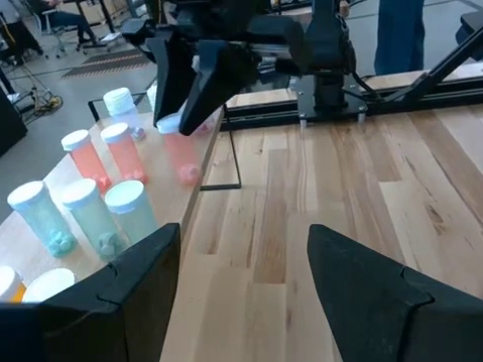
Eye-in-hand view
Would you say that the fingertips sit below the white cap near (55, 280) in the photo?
no

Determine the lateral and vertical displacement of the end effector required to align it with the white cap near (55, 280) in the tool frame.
left by 9.5 cm, then down by 4.9 cm

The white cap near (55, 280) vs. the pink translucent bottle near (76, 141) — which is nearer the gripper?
the white cap

